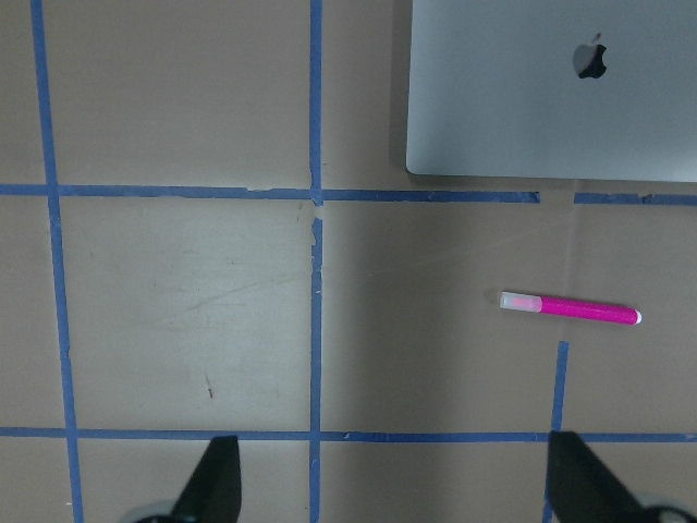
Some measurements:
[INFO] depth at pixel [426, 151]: 45 cm
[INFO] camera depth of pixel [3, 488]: 51 cm
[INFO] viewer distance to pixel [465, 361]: 49 cm
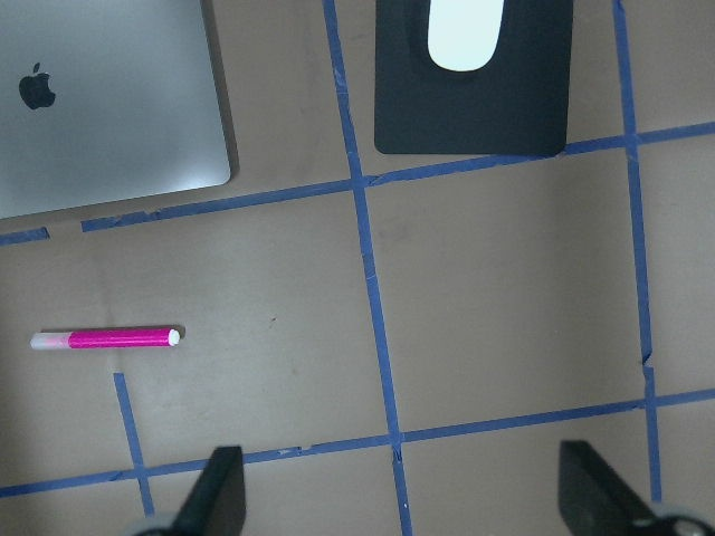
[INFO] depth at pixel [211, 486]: 12 cm
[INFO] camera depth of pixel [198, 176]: 45 cm
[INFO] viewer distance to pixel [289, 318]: 47 cm
